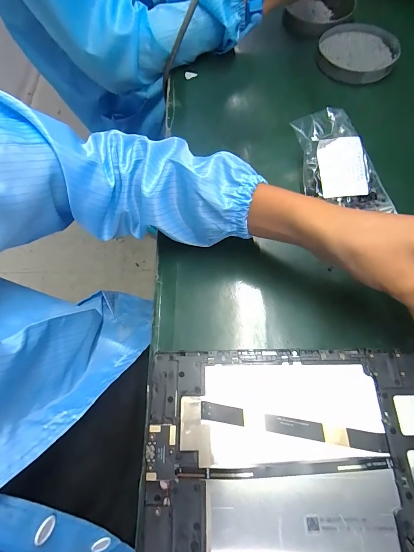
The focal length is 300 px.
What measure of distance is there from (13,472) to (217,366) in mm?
167

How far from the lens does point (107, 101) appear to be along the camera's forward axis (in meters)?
0.629

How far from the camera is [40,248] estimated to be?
1.231 meters

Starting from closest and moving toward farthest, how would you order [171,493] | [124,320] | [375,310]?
[171,493], [375,310], [124,320]

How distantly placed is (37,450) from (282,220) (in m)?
0.270

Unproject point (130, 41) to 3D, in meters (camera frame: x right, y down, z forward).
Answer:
(-0.106, -0.323, 0.410)

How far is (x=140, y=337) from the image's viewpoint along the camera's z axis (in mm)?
425

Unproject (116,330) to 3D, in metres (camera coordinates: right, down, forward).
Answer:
(-0.129, 0.078, 0.426)

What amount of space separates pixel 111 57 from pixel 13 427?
0.464m

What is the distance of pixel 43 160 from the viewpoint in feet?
0.740

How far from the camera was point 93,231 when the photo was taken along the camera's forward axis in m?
0.304

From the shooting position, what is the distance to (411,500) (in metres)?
0.208

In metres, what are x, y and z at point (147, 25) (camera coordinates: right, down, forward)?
(-0.083, -0.348, 0.413)

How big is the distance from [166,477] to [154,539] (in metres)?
0.036

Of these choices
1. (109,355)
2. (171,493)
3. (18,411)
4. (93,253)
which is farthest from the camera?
(93,253)

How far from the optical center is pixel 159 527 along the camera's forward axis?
8.07 inches

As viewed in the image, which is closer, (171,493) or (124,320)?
(171,493)

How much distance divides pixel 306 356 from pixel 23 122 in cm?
29.6

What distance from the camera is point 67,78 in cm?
60.8

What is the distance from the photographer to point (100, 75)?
18.27 inches

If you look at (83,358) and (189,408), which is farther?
(83,358)

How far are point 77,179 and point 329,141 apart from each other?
273mm

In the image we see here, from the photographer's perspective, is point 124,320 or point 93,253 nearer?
point 124,320
